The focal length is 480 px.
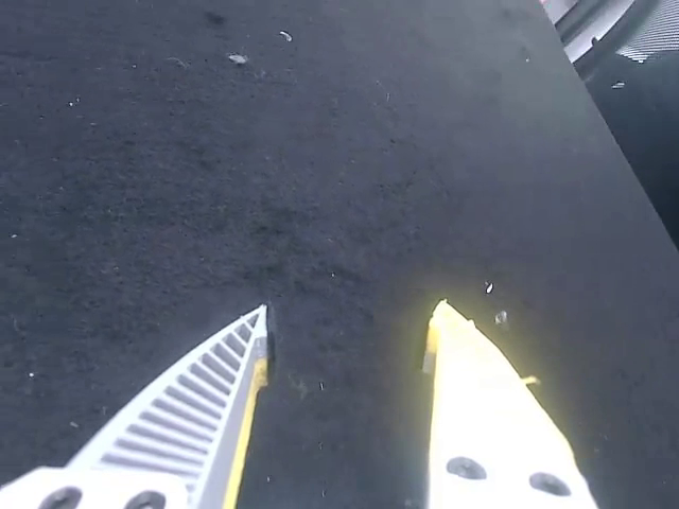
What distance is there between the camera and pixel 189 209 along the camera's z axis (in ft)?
0.697

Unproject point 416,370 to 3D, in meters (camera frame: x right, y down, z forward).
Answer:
(0.043, 0.058, 0.230)

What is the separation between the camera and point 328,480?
0.189 m

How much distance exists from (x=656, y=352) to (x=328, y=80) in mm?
285

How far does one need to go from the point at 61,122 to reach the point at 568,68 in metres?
0.455

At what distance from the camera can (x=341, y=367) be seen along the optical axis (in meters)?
0.214

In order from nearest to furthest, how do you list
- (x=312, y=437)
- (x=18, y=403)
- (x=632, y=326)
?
1. (x=18, y=403)
2. (x=312, y=437)
3. (x=632, y=326)

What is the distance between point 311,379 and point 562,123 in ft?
1.104

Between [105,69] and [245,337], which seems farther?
[105,69]

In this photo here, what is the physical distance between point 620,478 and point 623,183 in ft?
0.849

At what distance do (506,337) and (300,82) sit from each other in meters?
0.187

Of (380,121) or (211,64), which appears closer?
(211,64)

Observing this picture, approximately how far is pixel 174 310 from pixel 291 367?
2.10 inches

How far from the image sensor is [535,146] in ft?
1.230

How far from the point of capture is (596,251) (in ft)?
1.157

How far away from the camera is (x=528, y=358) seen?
26.8cm

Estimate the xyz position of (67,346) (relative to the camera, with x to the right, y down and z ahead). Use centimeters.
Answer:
(-9.0, 3.4, 16.8)

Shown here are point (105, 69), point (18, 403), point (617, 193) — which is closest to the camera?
point (18, 403)

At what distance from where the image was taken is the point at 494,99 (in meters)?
0.379

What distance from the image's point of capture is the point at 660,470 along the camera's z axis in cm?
27.9

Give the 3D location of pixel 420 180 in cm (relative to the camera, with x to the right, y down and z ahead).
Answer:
(5.7, -4.1, 29.3)

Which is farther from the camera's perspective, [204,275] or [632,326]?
[632,326]

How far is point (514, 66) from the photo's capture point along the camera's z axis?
42.0 centimetres
